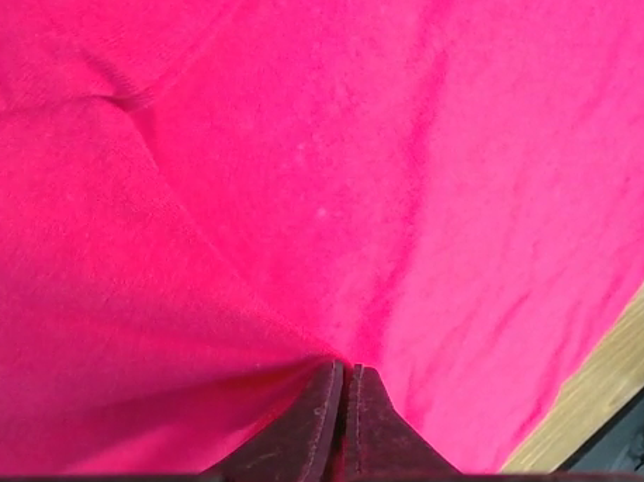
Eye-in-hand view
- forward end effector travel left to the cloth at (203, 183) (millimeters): 28
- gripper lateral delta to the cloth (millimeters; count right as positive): -35
